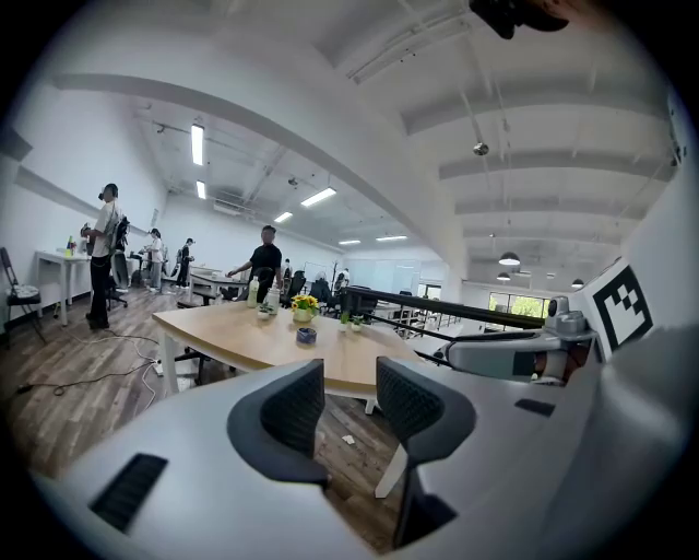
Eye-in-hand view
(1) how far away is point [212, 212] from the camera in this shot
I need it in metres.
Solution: 4.35 m
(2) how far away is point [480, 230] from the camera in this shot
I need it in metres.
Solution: 4.44 m
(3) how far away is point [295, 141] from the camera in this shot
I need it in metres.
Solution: 1.13 m
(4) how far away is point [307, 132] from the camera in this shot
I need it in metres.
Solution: 1.11 m
